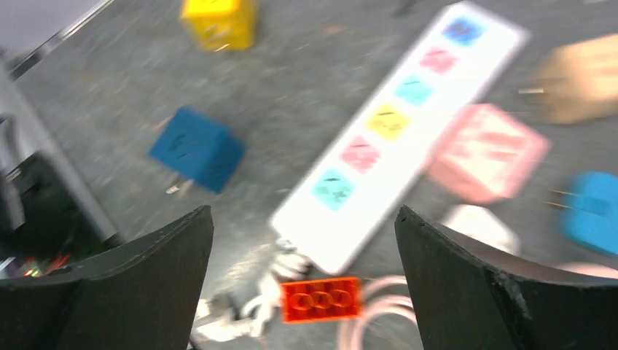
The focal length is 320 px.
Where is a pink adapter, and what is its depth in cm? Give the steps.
Pixel: (490, 151)
Opposite edges: (460, 196), (513, 118)
Size in pixels = √((513 − 460)² + (196 − 118)²) = 94 px
Actual size ≈ 7.7 cm
Depth = focal length × actual size ÷ size in pixels = 320 × 7.7 ÷ 94 = 26.2 cm
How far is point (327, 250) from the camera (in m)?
0.27
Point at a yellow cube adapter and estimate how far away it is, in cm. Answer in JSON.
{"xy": [217, 20], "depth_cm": 33.2}
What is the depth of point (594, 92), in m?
0.25
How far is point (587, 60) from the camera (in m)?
0.26
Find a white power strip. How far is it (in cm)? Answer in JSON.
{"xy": [329, 216], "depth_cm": 27.9}
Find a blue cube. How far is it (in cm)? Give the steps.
Pixel: (196, 147)
Opposite edges: (166, 128), (234, 170)
Size in pixels = √((234 − 166)² + (170 − 128)²) = 80 px
Actual size ≈ 7.7 cm
Depth = focal length × actual size ÷ size in pixels = 320 × 7.7 ÷ 80 = 30.8 cm
